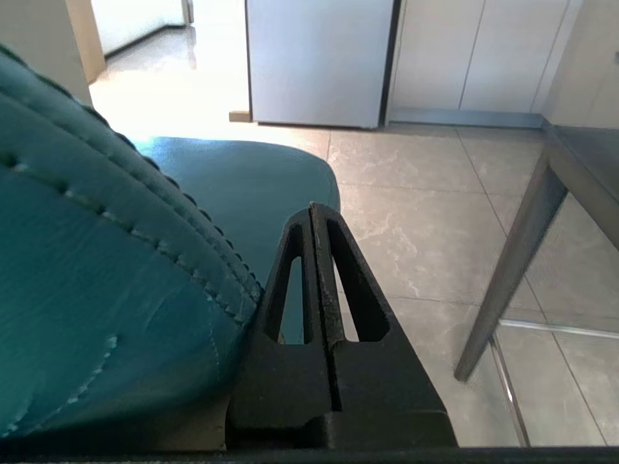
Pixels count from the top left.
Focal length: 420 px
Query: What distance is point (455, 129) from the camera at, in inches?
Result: 82.8
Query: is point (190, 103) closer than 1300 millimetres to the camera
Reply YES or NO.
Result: NO
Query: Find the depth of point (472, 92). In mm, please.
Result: 2008
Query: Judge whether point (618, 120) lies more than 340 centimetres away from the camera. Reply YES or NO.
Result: NO
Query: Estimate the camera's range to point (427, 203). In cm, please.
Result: 154.3
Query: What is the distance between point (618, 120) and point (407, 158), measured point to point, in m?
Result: 0.724
